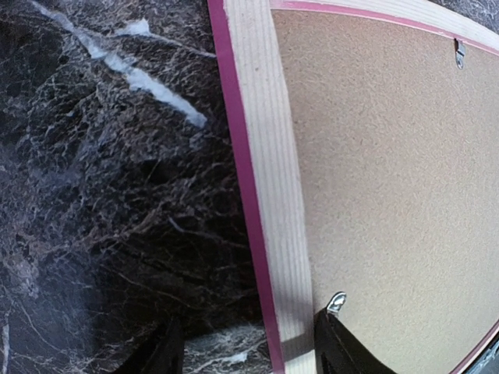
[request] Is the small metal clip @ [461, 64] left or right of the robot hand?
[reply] right
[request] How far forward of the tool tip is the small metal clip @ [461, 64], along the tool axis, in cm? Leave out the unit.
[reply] 6.9
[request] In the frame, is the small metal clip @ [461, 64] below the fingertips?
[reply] no
